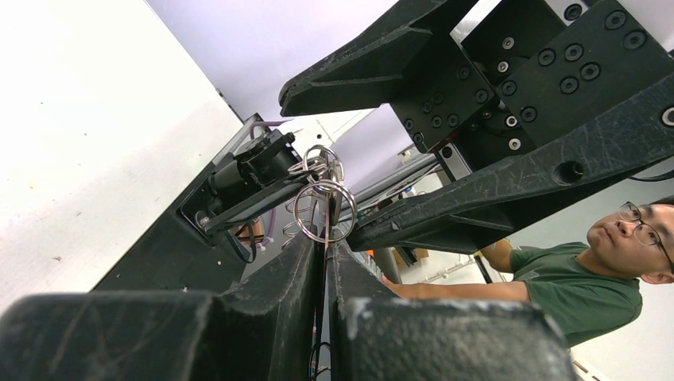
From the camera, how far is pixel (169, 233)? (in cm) Around 40.9 cm.
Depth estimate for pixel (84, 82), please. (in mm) Somewhere near 406 mm.
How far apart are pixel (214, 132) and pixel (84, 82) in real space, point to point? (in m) Roughly 0.218 m.
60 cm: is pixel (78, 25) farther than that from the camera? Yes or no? No
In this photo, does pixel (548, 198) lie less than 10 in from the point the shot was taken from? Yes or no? Yes
